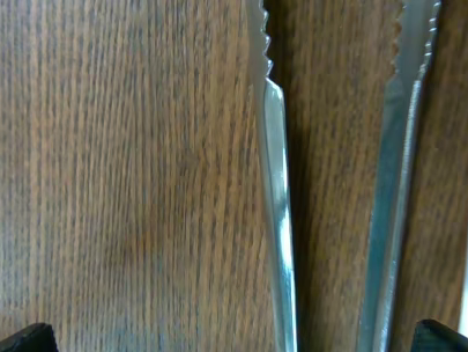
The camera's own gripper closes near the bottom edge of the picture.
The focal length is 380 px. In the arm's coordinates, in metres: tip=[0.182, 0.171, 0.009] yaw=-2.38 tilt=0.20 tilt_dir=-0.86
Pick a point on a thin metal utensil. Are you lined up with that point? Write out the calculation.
Thin metal utensil: pixel (403, 88)
Spot straight below the gripper: (232, 301)
Gap right in the image ~ 0.045 m
Gap up in the image ~ 0.063 m
Image right, in the arm's axes = (cos(yaw), sin(yaw)) = (cos(-2.38), sin(-2.38)) = (-0.724, -0.690)
Image up, in the arm's axes = (-sin(yaw), cos(yaw)) = (0.690, -0.724)
Move = gap right * image right + gap up * image up = 0.045 * (-0.724, -0.690) + 0.063 * (0.690, -0.724) = (0.011, -0.077) m
Goal = tip + move = (0.182, 0.171) + (0.011, -0.077) = (0.193, 0.094) m
Distance to move = sqrt(0.011**2 + (-0.077)**2) = 0.078 m
Lined up (within 0.02 m)? 0.078 >= 0.02, so no
